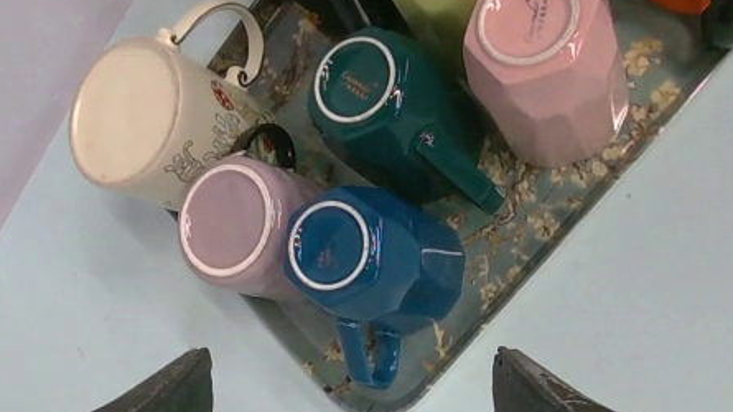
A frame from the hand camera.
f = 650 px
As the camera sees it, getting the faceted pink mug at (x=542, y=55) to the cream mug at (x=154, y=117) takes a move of 21.4 centimetres to the left, 0.3 centimetres down and 10.3 centimetres forward.
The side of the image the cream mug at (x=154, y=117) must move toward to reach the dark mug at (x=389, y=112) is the right.
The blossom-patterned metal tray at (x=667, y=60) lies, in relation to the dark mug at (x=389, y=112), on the right side of it in the image.
